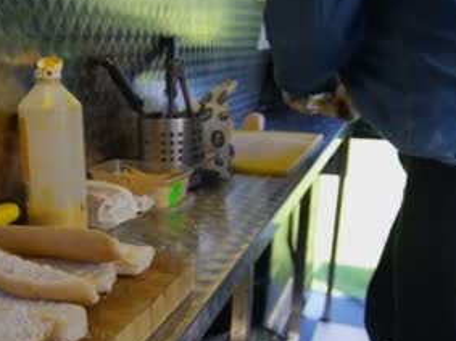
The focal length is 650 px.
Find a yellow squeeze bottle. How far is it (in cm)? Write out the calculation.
Position in the image: (53, 150)
Edge pixels: (45, 58), (58, 224)
Size in the image = √((58 − 45)² + (224 − 58)²) = 167 px
Real size ≈ 23.3 cm
Distance = focal length × real size / size in the image = 650 × 23.3 / 167 = 90.7 cm
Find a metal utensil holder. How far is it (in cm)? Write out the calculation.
Position in the image: (171, 142)
Edge pixels: (139, 135), (202, 147)
Size in the image = √((202 − 139)² + (147 − 135)²) = 64 px
Real size ≈ 11.9 cm
Distance = focal length × real size / size in the image = 650 × 11.9 / 64 = 120.9 cm
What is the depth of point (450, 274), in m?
0.982
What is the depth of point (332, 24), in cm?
94.6
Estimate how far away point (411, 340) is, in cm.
105.9
